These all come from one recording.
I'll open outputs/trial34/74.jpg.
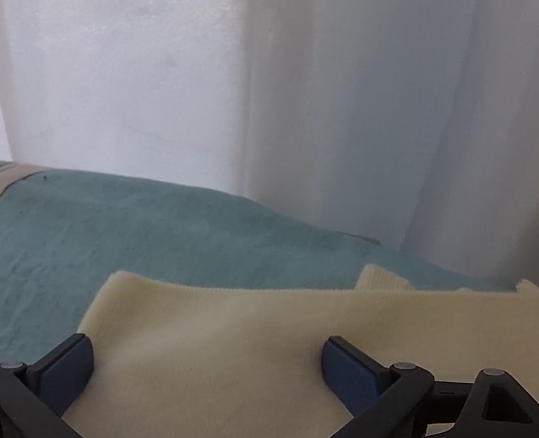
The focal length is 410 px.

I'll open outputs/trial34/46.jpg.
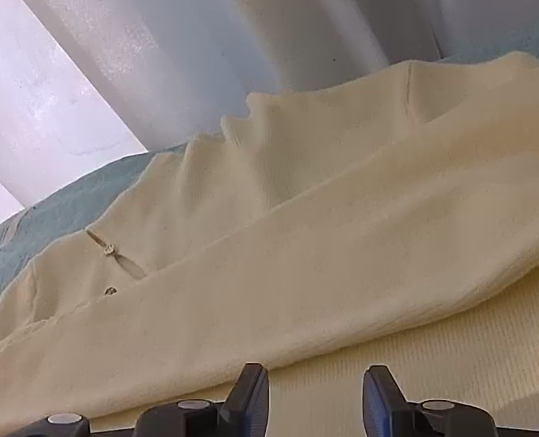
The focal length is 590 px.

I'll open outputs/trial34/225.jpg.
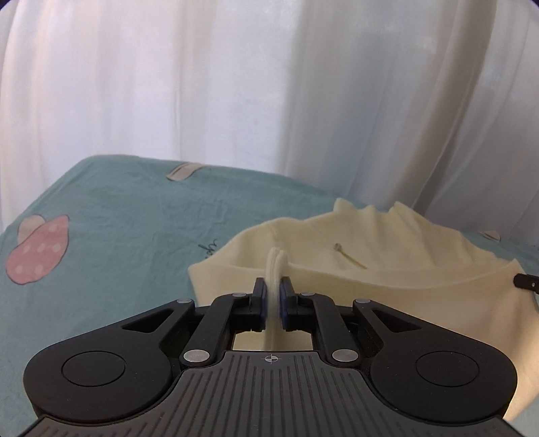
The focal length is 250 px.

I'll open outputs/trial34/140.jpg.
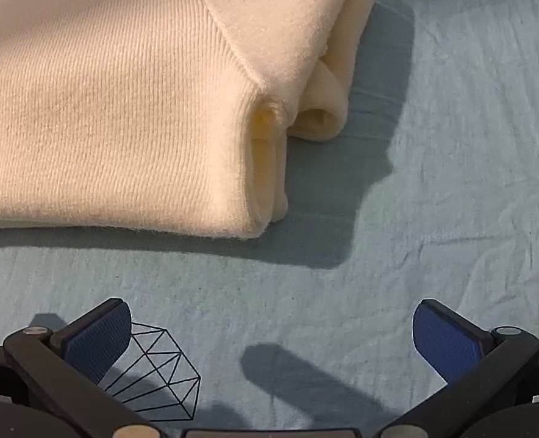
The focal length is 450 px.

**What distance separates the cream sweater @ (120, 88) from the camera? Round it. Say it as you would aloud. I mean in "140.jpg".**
Eight inches

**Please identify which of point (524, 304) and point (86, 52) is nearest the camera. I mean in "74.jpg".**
Point (524, 304)

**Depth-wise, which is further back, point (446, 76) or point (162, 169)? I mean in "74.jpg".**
Point (162, 169)

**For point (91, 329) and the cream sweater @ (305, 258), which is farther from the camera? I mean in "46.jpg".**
Point (91, 329)

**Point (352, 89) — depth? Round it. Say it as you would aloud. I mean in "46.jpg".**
Fourteen inches

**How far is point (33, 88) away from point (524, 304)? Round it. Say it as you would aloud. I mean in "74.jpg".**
Fourteen inches

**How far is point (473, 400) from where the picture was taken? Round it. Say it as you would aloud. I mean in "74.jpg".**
Three inches

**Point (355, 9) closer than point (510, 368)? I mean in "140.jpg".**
Nope

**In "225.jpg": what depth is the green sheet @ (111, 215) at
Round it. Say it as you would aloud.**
Twelve inches

